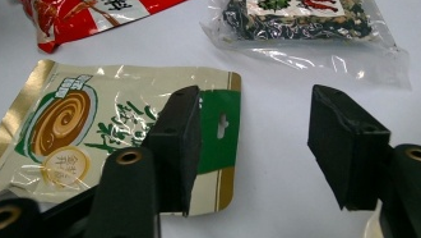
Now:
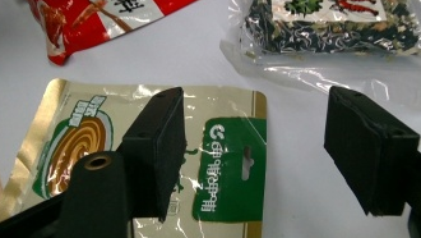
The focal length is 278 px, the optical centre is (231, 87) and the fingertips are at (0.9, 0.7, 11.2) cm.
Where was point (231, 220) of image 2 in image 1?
[207, 171]
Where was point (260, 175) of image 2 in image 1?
[234, 135]
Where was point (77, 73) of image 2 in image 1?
[65, 57]
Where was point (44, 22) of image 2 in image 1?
[36, 16]
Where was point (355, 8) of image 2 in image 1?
[318, 6]
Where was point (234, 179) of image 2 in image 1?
[210, 138]
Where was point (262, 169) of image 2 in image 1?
[235, 129]
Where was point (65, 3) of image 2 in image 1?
out of view
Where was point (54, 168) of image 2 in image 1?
[37, 132]
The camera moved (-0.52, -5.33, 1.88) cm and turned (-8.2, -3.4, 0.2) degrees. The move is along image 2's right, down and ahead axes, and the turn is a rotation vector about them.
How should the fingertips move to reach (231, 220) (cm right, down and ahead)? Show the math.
Match in image 1: (207, 171)
Lens distortion: small
Without the rotation = (207, 171) rotated by (8.2, 3.4, -0.2) degrees = (224, 129)
Disparity in y = 129 − 220 = -91 px
Pixels from centre = 129 − 87 = 42 px
Depth = (focal length × move down − pixels from centre × move ahead) ÷ disparity = (278 × (-5.33) − 42 × 1.88) ÷ (-91) = (-1481.74 − 78.96) ÷ (-91) = -1560.7 ÷ (-91) = 17.2 cm
Right of the camera = (x − centre x) × depth ÷ focal length = (231 − 231) × 17.2 ÷ 278 = 0.0 cm
Down from the camera = (y − centre y) × depth ÷ focal length = (220 − 87) × 17.2 ÷ 278 = 8.2 cm
Offset = (right, down, depth) − fingertips = (0.0, 8.2, 17.2) − (0.9, 0.7, 11.2) = (-0.9, 7.5, 6.0) cm
Would closing now pinch that exact spot? no
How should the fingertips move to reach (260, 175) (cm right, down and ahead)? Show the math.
Match in image 1: (234, 135)
Lens distortion: small
Without the rotation = (234, 135) rotated by (8.2, 3.4, -0.2) degrees = (250, 95)
Disparity in y = 95 − 175 = -80 px
Pixels from centre = 95 − 87 = 8 px
Depth = (focal length × move down − pixels from centre × move ahead) ÷ disparity = (278 × (-5.33) − 8 × 1.88) ÷ (-80) = (-1481.74 − 15.04) ÷ (-80) = -1496.78 ÷ (-80) = 18.7 cm
Right of the camera = (x − centre x) × depth ÷ focal length = (260 − 231) × 18.7 ÷ 278 = 2.0 cm
Down from the camera = (y − centre y) × depth ÷ focal length = (175 − 87) × 18.7 ÷ 278 = 5.9 cm
Offset = (right, down, depth) − fingertips = (2.0, 5.9, 18.7) − (0.9, 0.7, 11.2) = (1.1, 5.2, 7.5) cm
Would closing now pinch that exact spot? no
